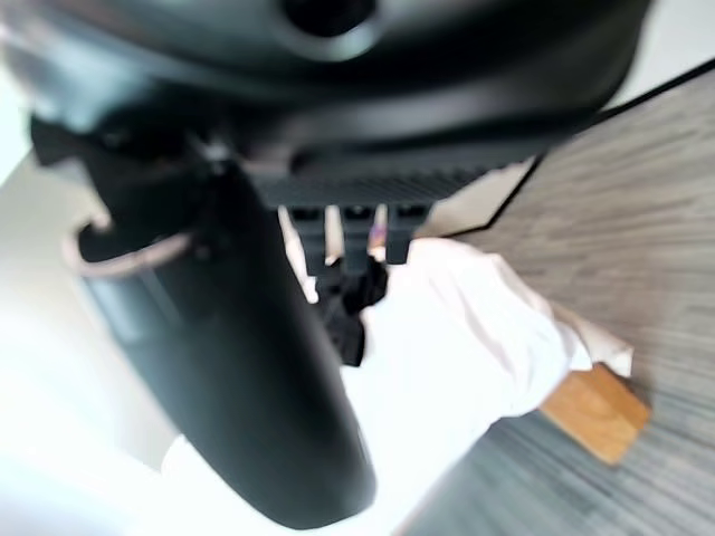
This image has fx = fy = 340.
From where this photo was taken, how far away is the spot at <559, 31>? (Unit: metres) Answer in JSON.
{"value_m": 0.051}
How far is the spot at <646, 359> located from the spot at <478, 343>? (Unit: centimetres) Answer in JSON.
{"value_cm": 75.4}
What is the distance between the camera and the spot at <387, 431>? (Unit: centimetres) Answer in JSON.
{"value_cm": 50.3}
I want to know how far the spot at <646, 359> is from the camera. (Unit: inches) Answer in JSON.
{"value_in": 36.3}
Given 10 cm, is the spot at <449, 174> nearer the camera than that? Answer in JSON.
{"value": true}
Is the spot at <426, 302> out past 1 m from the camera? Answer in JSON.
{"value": false}
